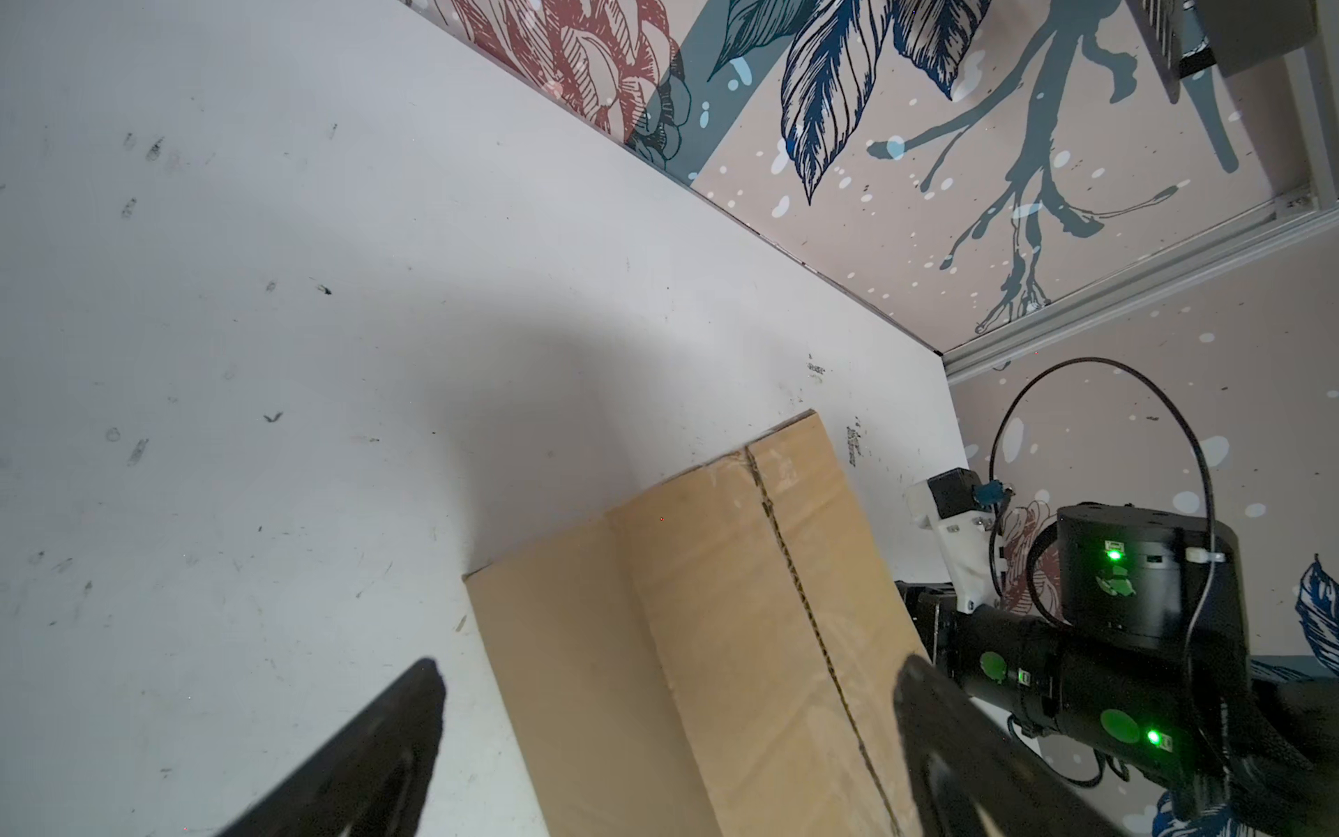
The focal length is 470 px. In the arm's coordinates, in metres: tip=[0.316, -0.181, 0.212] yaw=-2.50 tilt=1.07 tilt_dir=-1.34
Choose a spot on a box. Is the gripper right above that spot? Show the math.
Box: at (699, 635)
Spot straight below the gripper: (432, 671)
Error right in the picture ≈ 0.042 m
Error up in the picture ≈ 0.010 m
Picture right, in the arm's axes = (cos(yaw), sin(yaw)) = (cos(-2.50), sin(-2.50)) = (-0.801, -0.598)
Picture up, in the arm's axes = (-sin(yaw), cos(yaw)) = (0.598, -0.801)
Move = error right × picture right + error up × picture up = 0.042 × (-0.801, -0.598) + 0.010 × (0.598, -0.801) = (-0.028, -0.033) m
New position = tip + move = (0.316, -0.181) + (-0.028, -0.033) = (0.288, -0.214) m
Distance to move = √((-0.028)² + (-0.033)²) = 0.043 m
Lined up (within 0.02 m)? 0.043 ≥ 0.02, so no
